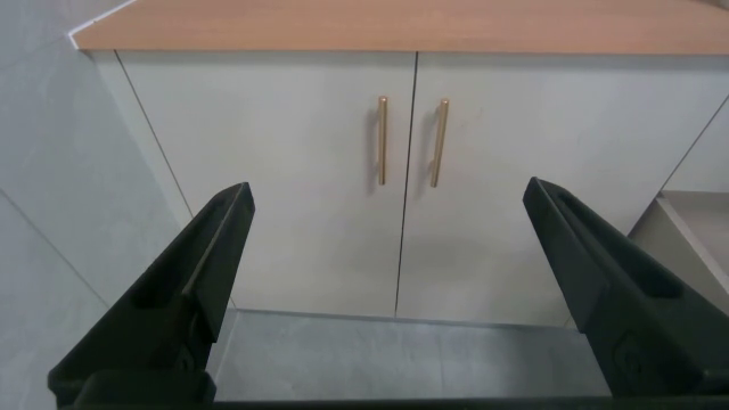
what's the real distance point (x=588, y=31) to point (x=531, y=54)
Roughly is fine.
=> 81 millimeters.
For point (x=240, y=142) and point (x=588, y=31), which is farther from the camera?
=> Point (x=240, y=142).
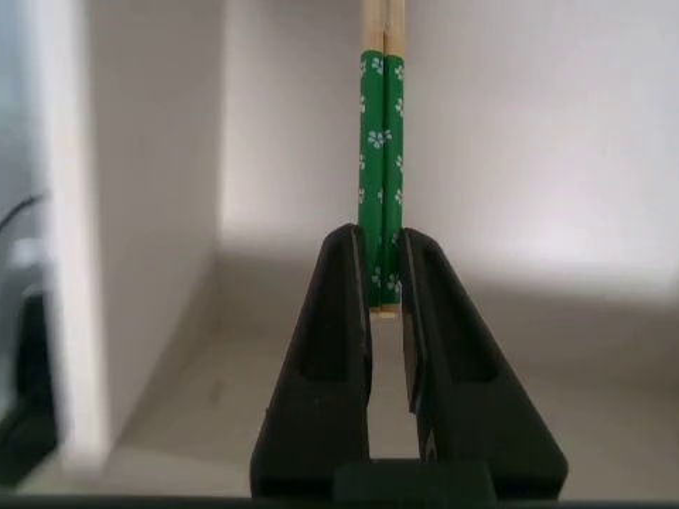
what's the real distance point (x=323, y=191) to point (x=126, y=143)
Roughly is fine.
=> 132 millimeters.
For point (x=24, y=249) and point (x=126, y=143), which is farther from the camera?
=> Point (x=24, y=249).
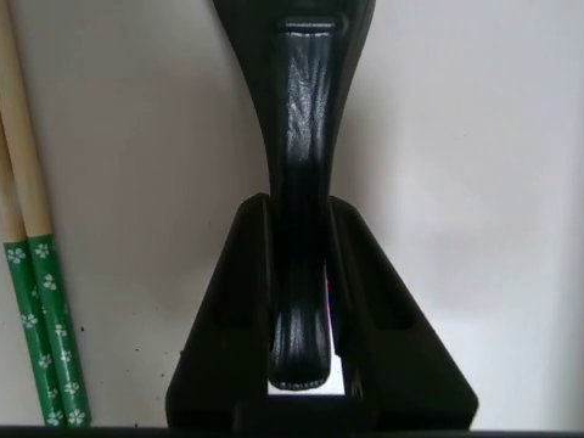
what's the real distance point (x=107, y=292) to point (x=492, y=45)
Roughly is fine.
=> 160 millimeters.
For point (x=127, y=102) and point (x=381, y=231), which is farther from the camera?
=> Point (x=381, y=231).
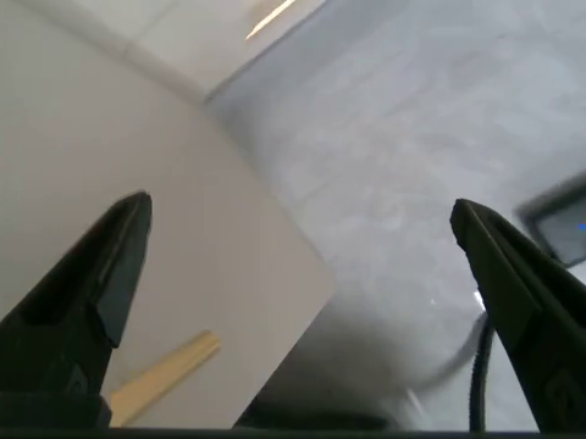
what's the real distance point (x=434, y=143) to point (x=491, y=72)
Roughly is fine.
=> 143 millimeters.
